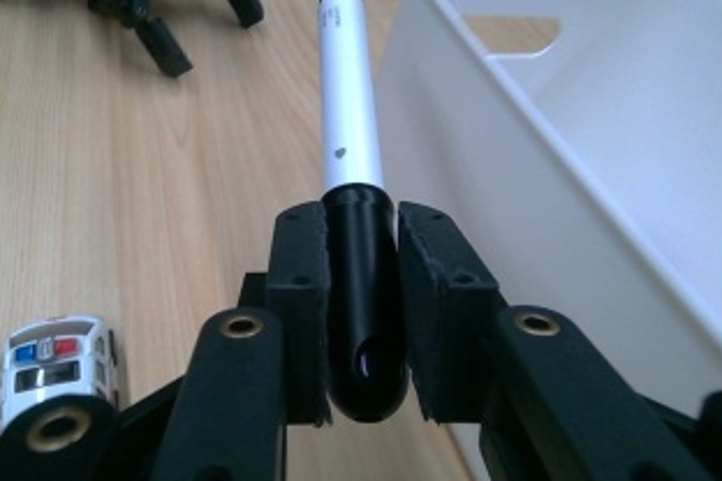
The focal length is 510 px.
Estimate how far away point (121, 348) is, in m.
0.23
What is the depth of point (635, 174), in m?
0.30
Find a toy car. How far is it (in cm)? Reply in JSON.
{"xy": [59, 357], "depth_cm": 18.1}
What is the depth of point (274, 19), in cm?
43.8
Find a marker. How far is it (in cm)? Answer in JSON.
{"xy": [364, 322], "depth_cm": 8.9}
